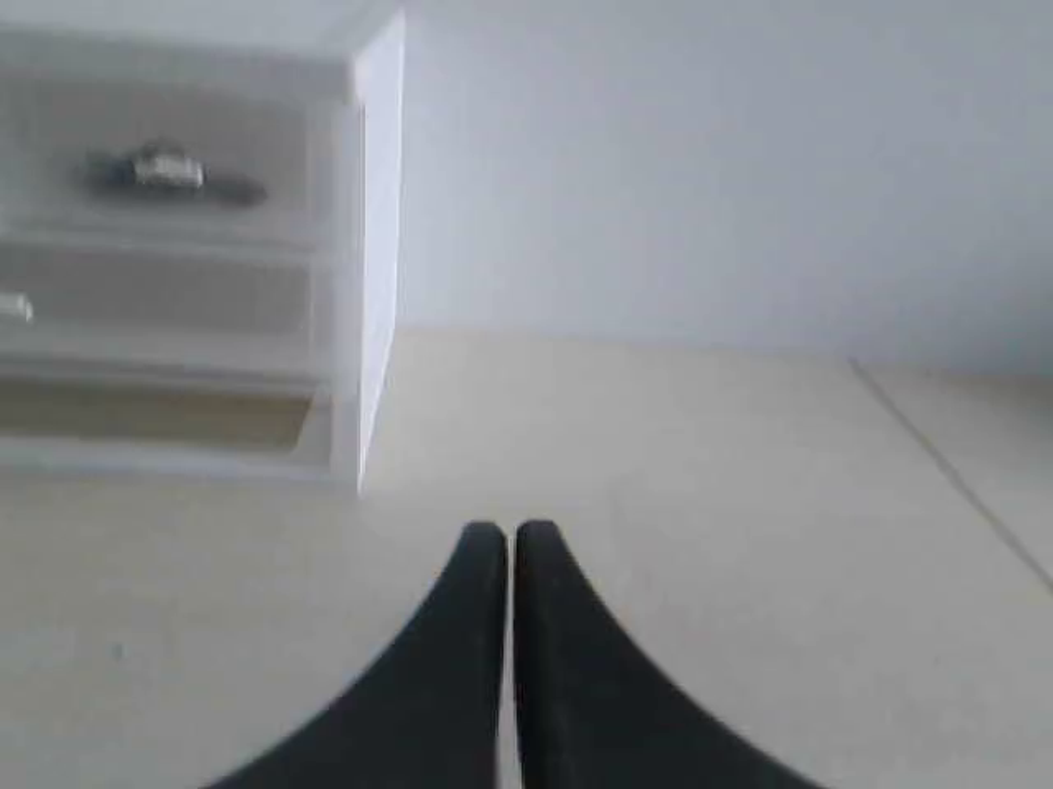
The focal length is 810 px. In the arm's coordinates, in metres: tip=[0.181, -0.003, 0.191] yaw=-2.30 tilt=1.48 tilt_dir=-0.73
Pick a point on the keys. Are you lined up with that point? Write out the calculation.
Keys: pixel (165, 173)
Spot straight below the gripper: below the picture
Error right in the picture ≈ -0.171 m
Error up in the picture ≈ 0.304 m
Picture right, in the arm's axes = (cos(yaw), sin(yaw)) = (cos(-2.30), sin(-2.30)) = (-0.666, -0.746)
Picture up, in the arm's axes = (-sin(yaw), cos(yaw)) = (0.746, -0.666)
Move = error right * picture right + error up * picture up = -0.171 * (-0.666, -0.746) + 0.304 * (0.746, -0.666) = (0.341, -0.075) m
Target = tip + move = (0.181, -0.003) + (0.341, -0.075) = (0.522, -0.078) m
Distance to move = sqrt(0.341^2 + (-0.075)^2) = 0.349 m
Lined up (within 0.02 m)? 0.349 >= 0.02, so no
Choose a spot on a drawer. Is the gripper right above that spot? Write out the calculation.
Drawer: pixel (66, 148)
Spot straight below the gripper: below the picture
Error right in the picture ≈ -0.213 m
Error up in the picture ≈ 0.298 m
Picture right, in the arm's axes = (cos(yaw), sin(yaw)) = (cos(-2.30), sin(-2.30)) = (-0.666, -0.746)
Picture up, in the arm's axes = (-sin(yaw), cos(yaw)) = (0.746, -0.666)
Move = error right * picture right + error up * picture up = -0.213 * (-0.666, -0.746) + 0.298 * (0.746, -0.666) = (0.364, -0.040) m
Target = tip + move = (0.181, -0.003) + (0.364, -0.040) = (0.545, -0.043) m
Distance to move = sqrt(0.364^2 + (-0.040)^2) = 0.366 m
Lined up (within 0.02 m)? 0.366 >= 0.02, so no
